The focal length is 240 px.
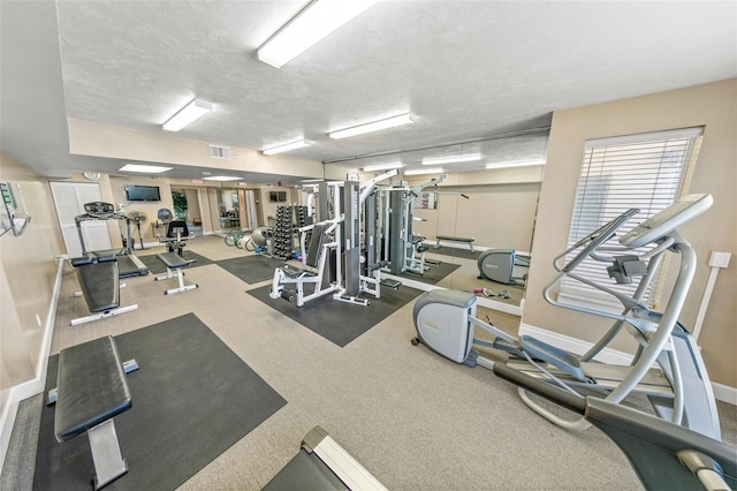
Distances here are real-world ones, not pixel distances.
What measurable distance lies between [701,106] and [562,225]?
3.97 feet

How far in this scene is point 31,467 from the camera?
1.43 meters

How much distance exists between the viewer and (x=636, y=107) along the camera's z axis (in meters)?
2.04

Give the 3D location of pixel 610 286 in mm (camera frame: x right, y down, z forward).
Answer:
(2454, 414, 2389)

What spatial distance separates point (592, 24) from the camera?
1285mm

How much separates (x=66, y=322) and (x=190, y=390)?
2.62 meters

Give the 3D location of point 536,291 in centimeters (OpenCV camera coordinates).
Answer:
(191, 52, 269)

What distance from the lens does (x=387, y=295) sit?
4.04 m

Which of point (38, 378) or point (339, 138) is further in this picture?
point (339, 138)

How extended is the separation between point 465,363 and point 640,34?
261 cm

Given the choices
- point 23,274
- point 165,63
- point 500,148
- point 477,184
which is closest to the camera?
point 165,63

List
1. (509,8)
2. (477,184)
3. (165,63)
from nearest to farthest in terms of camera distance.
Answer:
(509,8), (165,63), (477,184)

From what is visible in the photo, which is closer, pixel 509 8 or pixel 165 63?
pixel 509 8

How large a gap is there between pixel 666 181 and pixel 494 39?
2027mm

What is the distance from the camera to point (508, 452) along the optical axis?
60.9 inches

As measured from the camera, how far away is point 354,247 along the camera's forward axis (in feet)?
12.2

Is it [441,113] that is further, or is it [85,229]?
[85,229]

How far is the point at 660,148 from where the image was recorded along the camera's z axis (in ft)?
6.63

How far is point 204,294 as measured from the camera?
395 cm

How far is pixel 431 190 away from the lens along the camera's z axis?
452cm

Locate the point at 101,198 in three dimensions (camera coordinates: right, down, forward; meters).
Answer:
(-6.92, -1.21, 6.12)

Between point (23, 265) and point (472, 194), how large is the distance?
19.6 feet

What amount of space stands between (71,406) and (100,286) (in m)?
2.72
